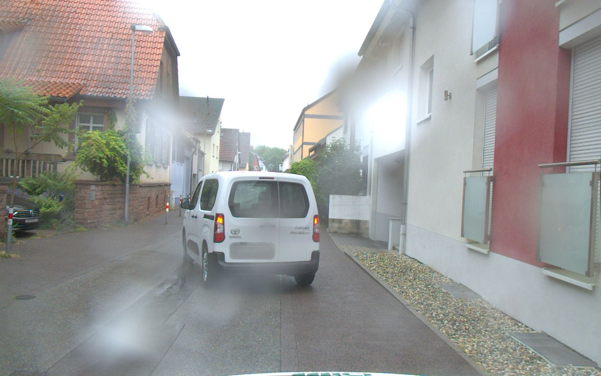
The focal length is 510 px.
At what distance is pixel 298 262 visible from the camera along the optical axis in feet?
25.0

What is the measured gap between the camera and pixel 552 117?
583 centimetres

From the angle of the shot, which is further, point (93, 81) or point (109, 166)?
point (93, 81)

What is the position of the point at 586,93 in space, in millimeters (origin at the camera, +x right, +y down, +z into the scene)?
(3038, -935, 5456)

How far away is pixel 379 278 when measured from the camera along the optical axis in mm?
8990

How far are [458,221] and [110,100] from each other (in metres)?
13.5

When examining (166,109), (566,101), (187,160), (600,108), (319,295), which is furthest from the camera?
(187,160)

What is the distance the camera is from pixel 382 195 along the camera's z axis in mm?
18422

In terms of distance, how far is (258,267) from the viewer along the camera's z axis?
7374 mm

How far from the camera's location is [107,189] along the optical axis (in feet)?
51.9

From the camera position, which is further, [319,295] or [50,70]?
[50,70]

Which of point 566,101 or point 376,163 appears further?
point 376,163

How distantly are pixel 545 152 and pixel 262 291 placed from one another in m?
4.17

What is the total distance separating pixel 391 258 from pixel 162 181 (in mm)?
14992

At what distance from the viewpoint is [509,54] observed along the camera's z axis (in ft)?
23.2

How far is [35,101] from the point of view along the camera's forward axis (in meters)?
12.1

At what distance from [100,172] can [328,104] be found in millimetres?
39118

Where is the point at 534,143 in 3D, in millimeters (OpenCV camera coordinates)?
(2827, -490, 6240)

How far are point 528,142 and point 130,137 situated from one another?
1359cm

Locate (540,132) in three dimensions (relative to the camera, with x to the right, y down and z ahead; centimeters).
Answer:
(283, -60, 608)

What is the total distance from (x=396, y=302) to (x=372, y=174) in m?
11.9

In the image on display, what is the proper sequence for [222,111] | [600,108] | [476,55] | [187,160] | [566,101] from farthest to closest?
[222,111], [187,160], [476,55], [566,101], [600,108]

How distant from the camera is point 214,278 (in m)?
7.25
